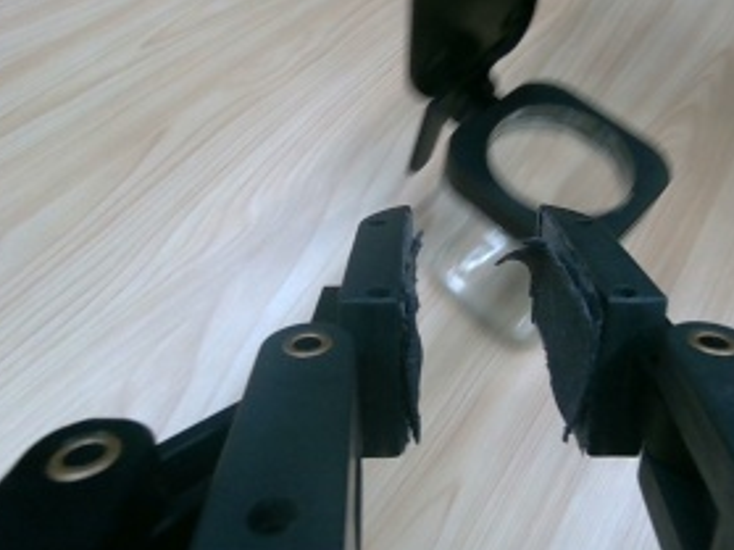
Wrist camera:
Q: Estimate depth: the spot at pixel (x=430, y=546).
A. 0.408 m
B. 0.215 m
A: B
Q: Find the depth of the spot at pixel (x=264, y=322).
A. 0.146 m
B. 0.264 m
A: B
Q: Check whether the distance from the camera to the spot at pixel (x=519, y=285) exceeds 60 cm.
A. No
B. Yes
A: A
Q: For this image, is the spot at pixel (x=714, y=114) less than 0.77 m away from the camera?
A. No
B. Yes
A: B
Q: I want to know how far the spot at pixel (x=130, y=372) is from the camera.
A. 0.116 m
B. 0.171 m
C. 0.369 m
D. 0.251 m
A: D
